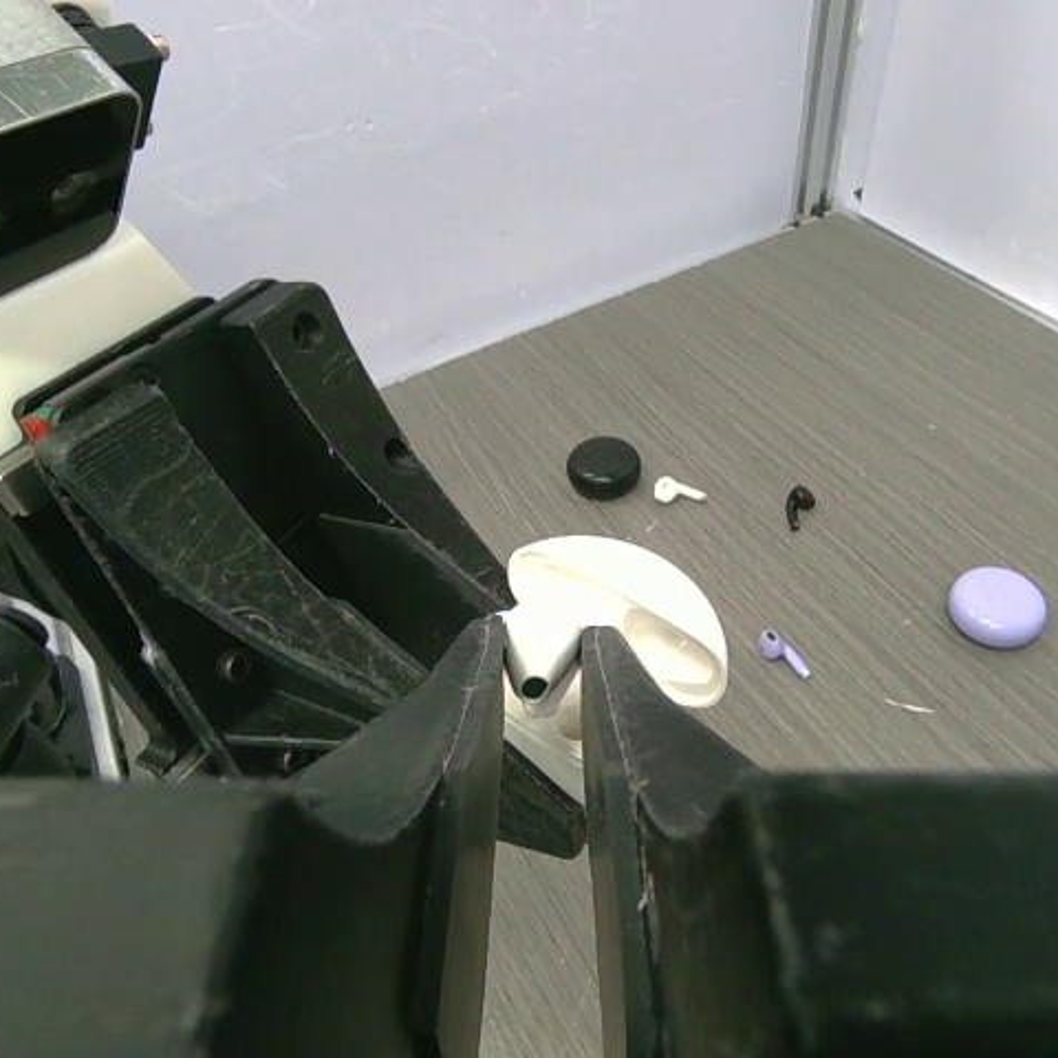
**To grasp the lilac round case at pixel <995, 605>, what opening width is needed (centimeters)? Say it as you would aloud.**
Five centimetres.

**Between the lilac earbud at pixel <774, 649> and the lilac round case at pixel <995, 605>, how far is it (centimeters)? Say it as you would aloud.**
Twelve centimetres.

